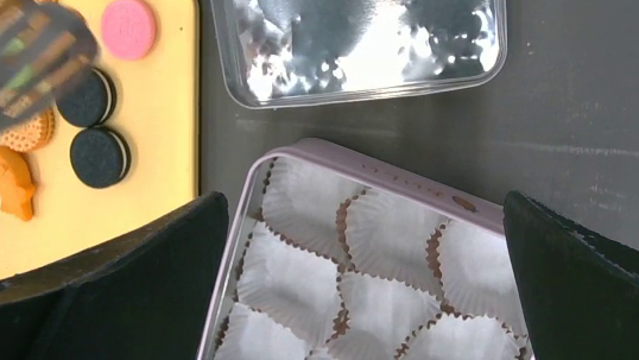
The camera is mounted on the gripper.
Where would you grab the pink cookie at pixel [130, 26], its left or right side, to pull it out toward the nearest side edge of the image?
left
If you scanned the image starting at its left edge, which would you reach last, the round dotted orange cookie at pixel [32, 134] or the pink cookie at pixel [130, 26]?
the pink cookie
In top-left-origin pixel coordinates, would checking whether the y of the pink cookie at pixel [130, 26] exceeds the y of the round dotted orange cookie at pixel [32, 134] return true?
no
If the arm jogs its gripper a bit to the right in the camera image, does that move it toward or away from the round dotted orange cookie at pixel [32, 134]?
away from
Does the yellow plastic tray at pixel [76, 218] appear somewhere other than right of the photo's centre?
yes
